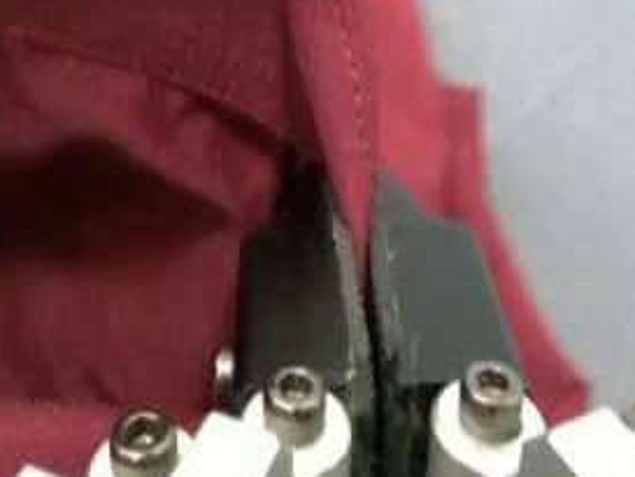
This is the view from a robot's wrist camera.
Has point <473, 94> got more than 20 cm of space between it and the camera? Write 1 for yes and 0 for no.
1
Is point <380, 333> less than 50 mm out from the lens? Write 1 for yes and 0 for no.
0
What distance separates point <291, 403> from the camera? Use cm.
8.8 cm
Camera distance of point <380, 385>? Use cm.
10.2 cm
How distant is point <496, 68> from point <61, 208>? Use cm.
19.2 cm
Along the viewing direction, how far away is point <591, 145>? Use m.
0.314 m
